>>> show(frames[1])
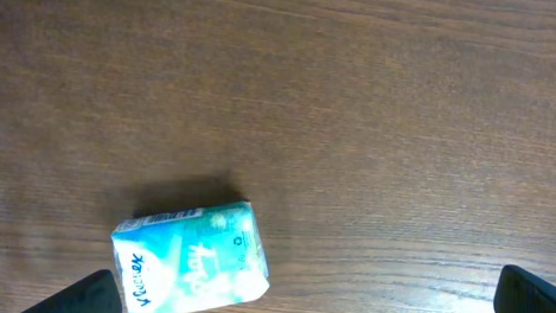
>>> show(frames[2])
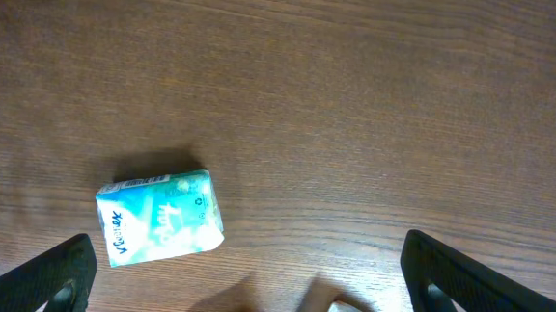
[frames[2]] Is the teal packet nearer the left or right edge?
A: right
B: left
B: left

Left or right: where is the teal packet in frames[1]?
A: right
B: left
B: left

